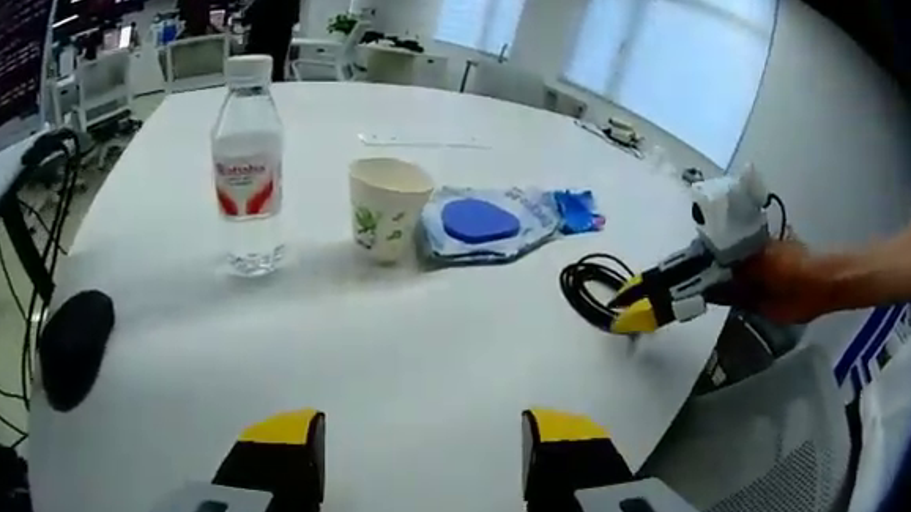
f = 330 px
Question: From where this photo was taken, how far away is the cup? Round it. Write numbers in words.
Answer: twenty-six centimetres

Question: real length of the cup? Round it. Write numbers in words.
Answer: ten centimetres

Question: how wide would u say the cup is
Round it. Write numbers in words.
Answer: six centimetres

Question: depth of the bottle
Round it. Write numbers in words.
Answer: eighteen centimetres

